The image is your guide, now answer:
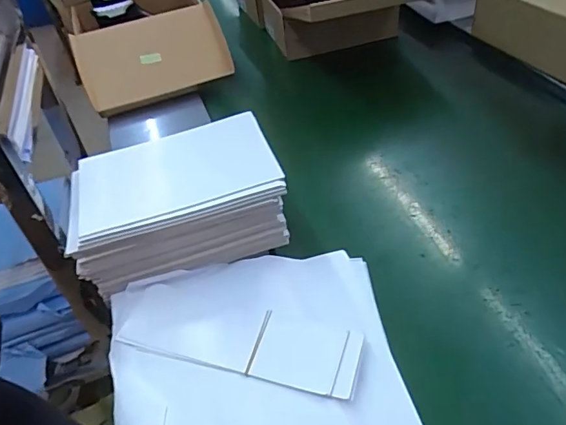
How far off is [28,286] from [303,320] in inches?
19.52

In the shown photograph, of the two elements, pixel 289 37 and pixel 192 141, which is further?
pixel 289 37

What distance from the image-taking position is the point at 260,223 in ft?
2.400

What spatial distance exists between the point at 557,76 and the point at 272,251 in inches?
29.66

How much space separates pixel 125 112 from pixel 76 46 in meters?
0.254

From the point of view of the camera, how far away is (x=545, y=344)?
0.675m

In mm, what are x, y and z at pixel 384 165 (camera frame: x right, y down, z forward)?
(201, -93, 948)

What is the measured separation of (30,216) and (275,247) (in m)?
0.360

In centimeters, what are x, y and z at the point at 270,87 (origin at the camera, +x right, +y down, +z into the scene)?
(-3.2, -32.5, 124.6)

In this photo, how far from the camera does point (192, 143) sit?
0.795 meters

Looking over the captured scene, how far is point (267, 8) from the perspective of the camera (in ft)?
4.827

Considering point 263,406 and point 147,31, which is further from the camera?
point 147,31

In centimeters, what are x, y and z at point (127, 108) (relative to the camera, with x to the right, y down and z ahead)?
(-37.8, -25.2, 116.8)

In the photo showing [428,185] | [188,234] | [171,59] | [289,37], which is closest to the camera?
[188,234]

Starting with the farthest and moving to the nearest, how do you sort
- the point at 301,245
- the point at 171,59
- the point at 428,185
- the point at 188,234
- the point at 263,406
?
1. the point at 171,59
2. the point at 428,185
3. the point at 301,245
4. the point at 188,234
5. the point at 263,406

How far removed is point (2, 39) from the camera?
0.913 metres

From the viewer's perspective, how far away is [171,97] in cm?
116.6

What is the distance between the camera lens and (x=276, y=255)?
0.776 metres

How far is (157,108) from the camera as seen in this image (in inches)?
45.64

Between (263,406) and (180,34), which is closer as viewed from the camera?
(263,406)

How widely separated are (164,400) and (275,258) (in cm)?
26.7

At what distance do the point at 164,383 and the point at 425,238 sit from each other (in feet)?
1.538

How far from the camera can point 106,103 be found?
1.191 meters
